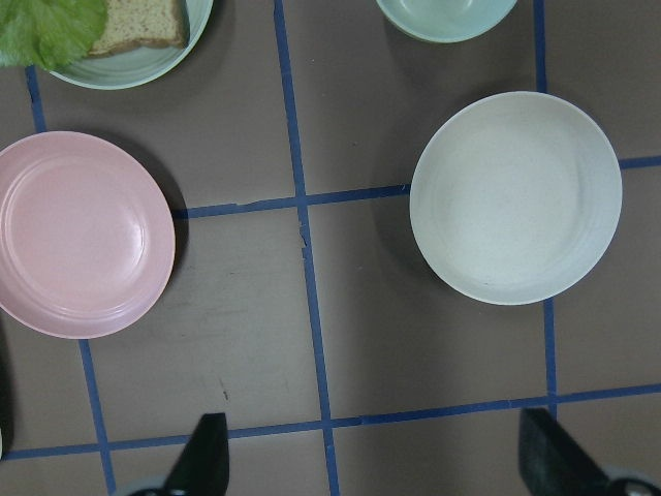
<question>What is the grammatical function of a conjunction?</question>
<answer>A conjunction joins words, phrases or clauses together.</answer>
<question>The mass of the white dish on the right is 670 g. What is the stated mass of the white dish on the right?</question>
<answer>670 g</answer>
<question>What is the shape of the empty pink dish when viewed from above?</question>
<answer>Round</answer>
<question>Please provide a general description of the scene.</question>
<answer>Several dishes are laid out on a grey-brown surface marked with a grid of blue lines. An empty pink dish and an empty white dish lie on opposite sides, while a dish holding bread and a green leaf is partly visible at the top. Dark gripper fingers appear along the lower edge.</answer>
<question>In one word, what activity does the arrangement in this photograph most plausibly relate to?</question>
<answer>Serving</answer>
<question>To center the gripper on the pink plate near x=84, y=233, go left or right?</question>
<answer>left</answer>
